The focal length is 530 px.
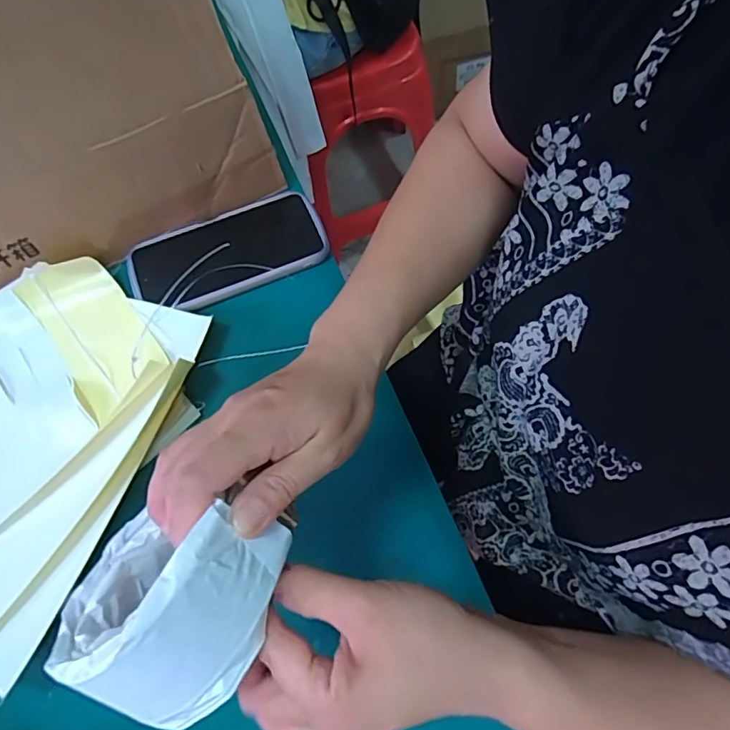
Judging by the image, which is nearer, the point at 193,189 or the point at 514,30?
the point at 514,30

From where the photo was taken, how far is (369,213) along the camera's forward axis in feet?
3.99

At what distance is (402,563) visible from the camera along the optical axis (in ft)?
1.20

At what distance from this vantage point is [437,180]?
0.34 metres

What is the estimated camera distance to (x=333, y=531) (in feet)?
1.24

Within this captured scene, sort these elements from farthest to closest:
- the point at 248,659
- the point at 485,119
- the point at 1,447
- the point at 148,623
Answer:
the point at 1,447 > the point at 485,119 > the point at 248,659 > the point at 148,623

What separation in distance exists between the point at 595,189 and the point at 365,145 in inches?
55.57

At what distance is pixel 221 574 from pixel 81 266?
33.7 cm

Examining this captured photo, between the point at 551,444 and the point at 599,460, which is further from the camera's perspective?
the point at 551,444

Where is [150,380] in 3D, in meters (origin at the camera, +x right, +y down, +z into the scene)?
(-0.161, 0.011, 0.407)

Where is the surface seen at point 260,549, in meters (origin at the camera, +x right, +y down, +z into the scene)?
(-0.047, 0.083, 0.249)

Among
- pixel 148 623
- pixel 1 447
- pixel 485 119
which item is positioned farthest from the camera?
pixel 1 447

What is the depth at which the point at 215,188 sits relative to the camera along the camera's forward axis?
1.578ft

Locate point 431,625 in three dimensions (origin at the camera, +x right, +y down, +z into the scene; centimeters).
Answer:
(3.0, 11.4, 23.9)

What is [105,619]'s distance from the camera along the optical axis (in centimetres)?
24.9

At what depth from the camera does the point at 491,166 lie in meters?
0.34

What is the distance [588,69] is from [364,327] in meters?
0.17

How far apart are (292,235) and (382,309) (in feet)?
0.67

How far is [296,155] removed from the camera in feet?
3.15

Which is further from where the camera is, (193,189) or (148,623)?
(193,189)

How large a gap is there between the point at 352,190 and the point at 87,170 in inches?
47.51

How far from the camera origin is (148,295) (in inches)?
18.12

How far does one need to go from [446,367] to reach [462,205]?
8.25 inches
